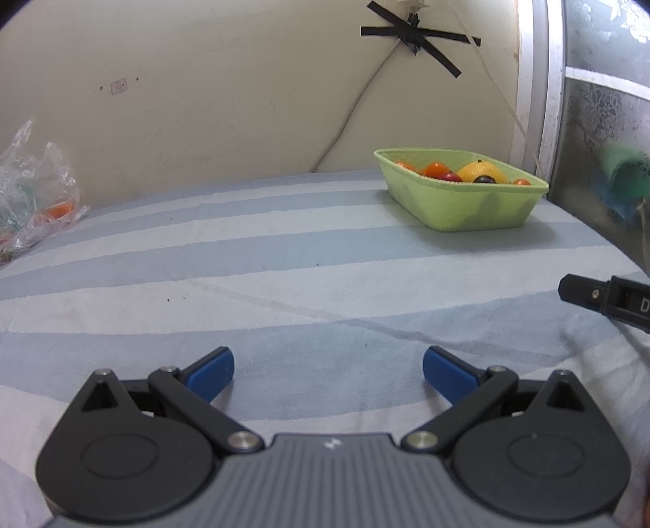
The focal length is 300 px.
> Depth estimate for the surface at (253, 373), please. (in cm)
Approximately 15.2 cm.
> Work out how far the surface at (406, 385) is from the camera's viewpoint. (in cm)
Approximately 14.5 cm.
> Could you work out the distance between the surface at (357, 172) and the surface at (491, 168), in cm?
Approximately 25.8 cm.
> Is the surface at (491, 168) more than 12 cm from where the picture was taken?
Yes.
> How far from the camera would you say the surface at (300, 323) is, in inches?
Approximately 7.2 in.
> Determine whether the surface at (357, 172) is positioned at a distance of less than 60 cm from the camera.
Yes.
